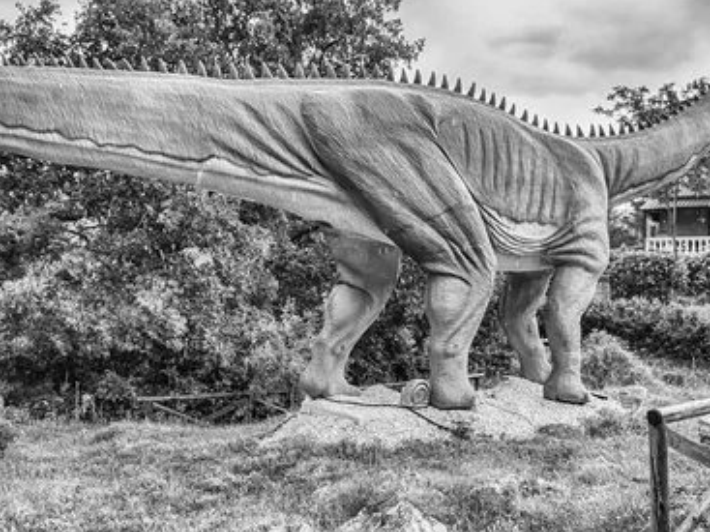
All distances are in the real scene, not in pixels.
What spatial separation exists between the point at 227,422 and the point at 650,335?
797cm

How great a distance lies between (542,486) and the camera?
199 inches

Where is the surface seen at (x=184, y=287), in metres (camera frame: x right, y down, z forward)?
(-2.01, 0.25, 9.62)

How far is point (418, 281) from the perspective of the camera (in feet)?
34.9

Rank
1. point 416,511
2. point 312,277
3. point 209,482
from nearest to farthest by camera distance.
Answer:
point 416,511
point 209,482
point 312,277

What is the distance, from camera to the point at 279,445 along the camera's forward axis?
6.54 m

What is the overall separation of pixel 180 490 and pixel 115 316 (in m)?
4.12

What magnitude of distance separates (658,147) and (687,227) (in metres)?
17.2

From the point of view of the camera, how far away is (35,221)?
9.74 metres

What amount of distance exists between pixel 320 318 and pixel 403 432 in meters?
4.28

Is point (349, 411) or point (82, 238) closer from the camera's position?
point (349, 411)

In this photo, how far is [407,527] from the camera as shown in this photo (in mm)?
4191

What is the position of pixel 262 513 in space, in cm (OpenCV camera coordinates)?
(-55, 147, 480)

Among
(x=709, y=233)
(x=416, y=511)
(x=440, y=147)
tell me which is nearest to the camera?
(x=416, y=511)

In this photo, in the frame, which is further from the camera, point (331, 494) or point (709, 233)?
point (709, 233)

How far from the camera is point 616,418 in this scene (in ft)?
24.4

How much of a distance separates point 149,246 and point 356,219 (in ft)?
13.4

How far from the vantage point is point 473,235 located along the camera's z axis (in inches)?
265

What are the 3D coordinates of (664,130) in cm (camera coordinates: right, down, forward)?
(321, -140, 803)

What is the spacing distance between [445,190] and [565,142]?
1665 mm

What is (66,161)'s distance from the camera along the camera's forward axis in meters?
5.46

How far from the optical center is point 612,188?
26.1 feet

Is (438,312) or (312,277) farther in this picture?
(312,277)
